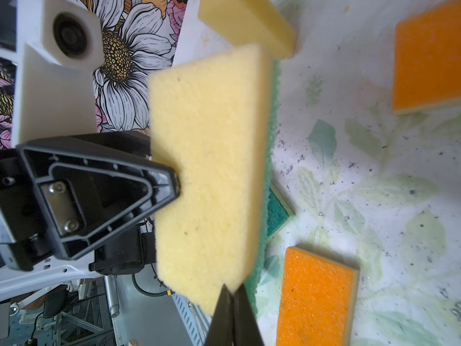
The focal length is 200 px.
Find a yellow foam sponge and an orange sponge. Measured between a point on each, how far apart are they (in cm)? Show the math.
Yellow foam sponge: at (210, 122), depth ≈ 8.5 cm
Orange sponge: at (320, 283), depth ≈ 19.6 cm
Difference in the image plane ≈ 15.5 cm
Depth difference = 19.6 − 8.5 = 11.1 cm
Distance = √(difference in the image plane² + depth difference²) = √(15.5² + 11.1²) = 19.1 cm
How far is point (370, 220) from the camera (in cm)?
18.6
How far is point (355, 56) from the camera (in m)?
0.205
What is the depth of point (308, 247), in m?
0.227
